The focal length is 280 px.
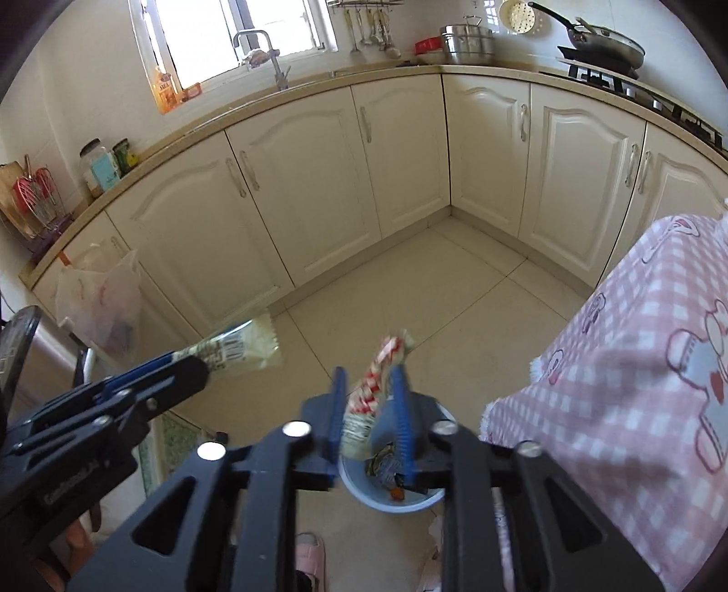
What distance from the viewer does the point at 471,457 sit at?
0.207ft

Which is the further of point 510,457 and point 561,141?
point 561,141

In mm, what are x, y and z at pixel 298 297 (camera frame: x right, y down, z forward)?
(-285, -29, 1149)

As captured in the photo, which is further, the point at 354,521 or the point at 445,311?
the point at 445,311

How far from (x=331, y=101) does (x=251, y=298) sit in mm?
763

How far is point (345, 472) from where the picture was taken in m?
0.474

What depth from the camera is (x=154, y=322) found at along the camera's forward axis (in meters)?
0.815

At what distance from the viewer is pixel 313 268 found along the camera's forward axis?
43.37 inches

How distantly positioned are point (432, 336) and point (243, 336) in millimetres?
865

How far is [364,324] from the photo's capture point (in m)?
1.031

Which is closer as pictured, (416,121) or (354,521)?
(354,521)

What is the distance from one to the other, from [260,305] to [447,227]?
0.941m

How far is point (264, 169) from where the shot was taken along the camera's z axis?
2.474 feet

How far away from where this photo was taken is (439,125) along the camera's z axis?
3.256 ft

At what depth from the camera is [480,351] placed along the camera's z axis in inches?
34.11

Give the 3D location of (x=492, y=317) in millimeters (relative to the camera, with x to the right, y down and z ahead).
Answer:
(455, 47, 942)

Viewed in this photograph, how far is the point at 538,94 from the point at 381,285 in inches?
37.75
